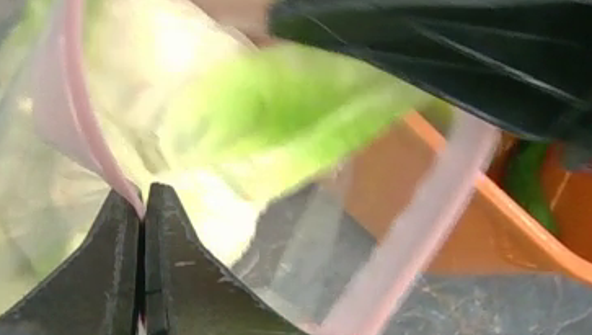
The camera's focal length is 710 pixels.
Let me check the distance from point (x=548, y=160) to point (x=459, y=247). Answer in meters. roughly 0.142 meters
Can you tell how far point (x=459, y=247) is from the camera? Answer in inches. roughly 17.9 inches
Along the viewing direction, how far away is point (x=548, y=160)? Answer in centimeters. roughly 55.7 centimeters
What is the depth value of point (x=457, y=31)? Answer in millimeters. roughly 174 millimeters
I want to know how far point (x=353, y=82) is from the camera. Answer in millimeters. roughly 216 millimeters
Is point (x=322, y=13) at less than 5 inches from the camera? no
